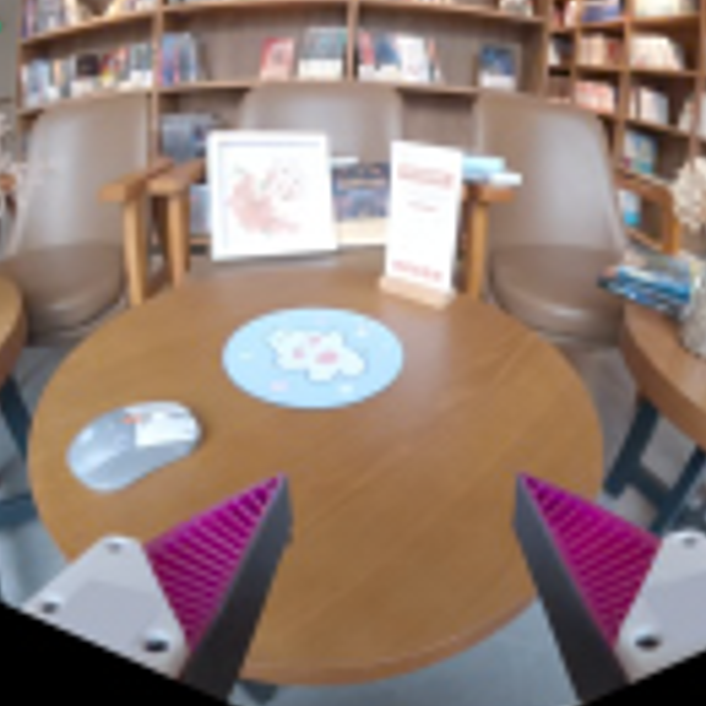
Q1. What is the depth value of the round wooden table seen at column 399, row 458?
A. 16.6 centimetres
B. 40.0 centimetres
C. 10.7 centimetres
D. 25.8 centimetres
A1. B

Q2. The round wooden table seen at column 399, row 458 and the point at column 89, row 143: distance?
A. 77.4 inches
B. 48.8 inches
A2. B

